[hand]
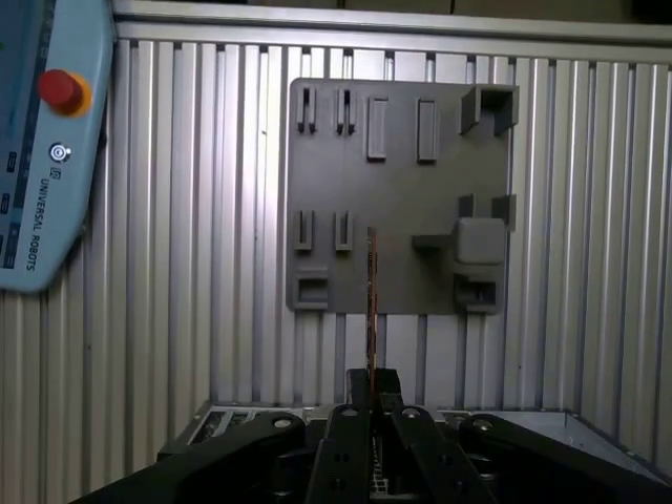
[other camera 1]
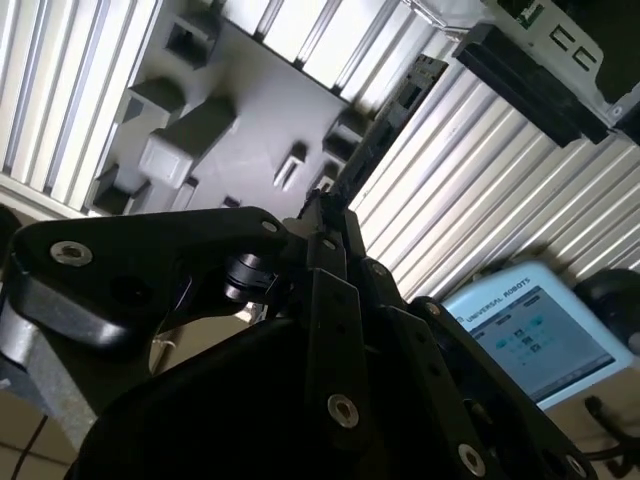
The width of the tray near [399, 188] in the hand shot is 202 millimeters.
